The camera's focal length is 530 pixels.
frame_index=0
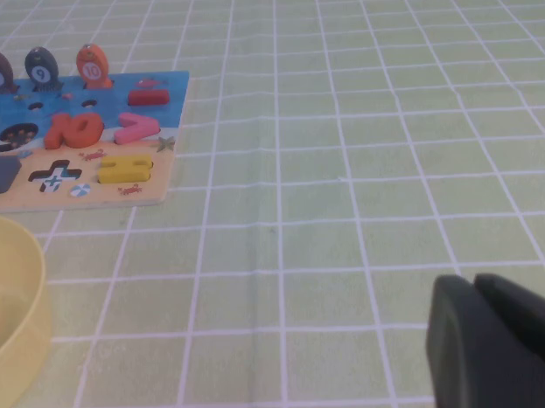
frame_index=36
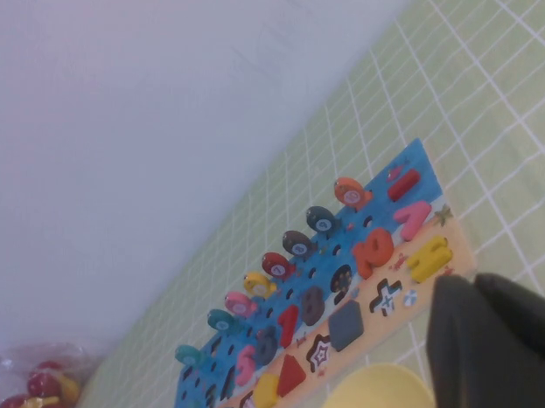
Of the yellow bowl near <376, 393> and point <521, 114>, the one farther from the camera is point <521, 114>.
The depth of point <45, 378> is 101.1 centimetres.
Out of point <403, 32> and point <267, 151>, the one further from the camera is point <267, 151>.
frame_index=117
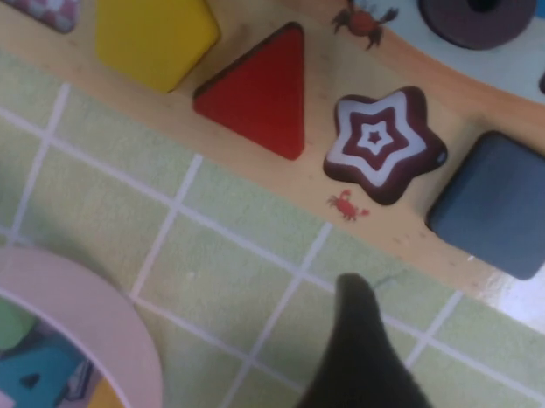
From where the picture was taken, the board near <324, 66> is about 16.3 centimetres away.
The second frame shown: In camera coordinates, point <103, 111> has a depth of 75.7 centimetres.
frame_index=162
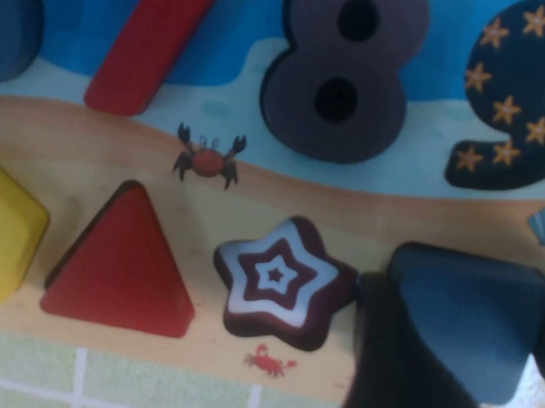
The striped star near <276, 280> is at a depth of 13.4 centimetres.
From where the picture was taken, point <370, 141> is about 11.4 centimetres away.
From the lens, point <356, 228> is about 12.8 centimetres away.
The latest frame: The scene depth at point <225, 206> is 12.8 centimetres.
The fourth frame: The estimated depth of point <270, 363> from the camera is 14.2 centimetres.
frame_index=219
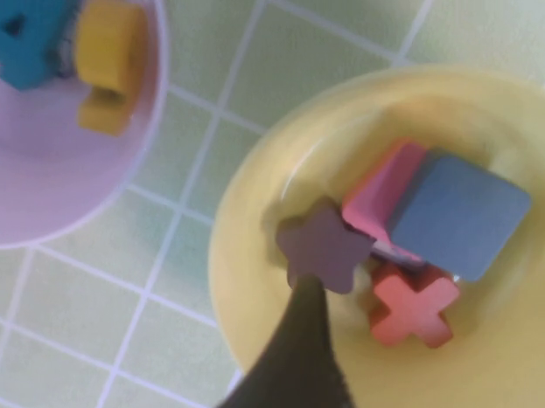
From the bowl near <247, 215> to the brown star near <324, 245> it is 2.9 centimetres.
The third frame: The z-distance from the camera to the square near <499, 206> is 15.9 centimetres.
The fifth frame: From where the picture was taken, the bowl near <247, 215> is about 18.1 centimetres away.
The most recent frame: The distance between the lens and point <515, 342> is 18.2 centimetres.
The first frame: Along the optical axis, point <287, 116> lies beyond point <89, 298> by 12.4 centimetres.
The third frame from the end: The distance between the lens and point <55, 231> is 19.8 centimetres.
